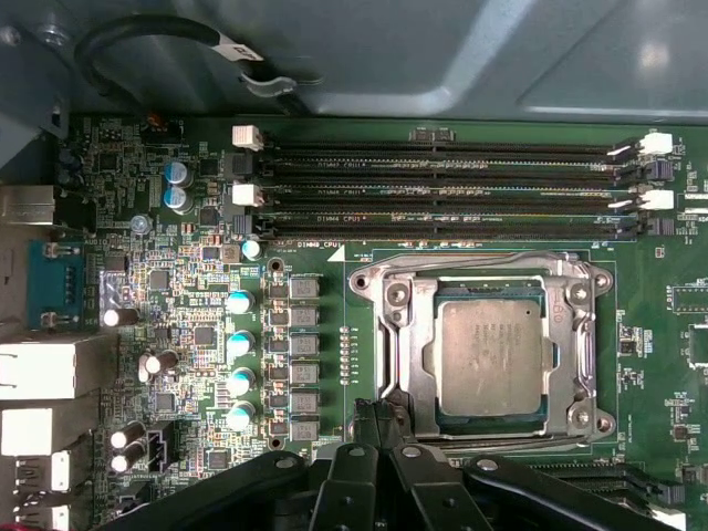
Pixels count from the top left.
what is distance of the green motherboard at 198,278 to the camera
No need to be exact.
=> 16 cm
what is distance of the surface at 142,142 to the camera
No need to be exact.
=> 17 cm
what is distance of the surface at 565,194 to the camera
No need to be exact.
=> 17 cm
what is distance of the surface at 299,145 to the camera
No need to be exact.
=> 17 cm
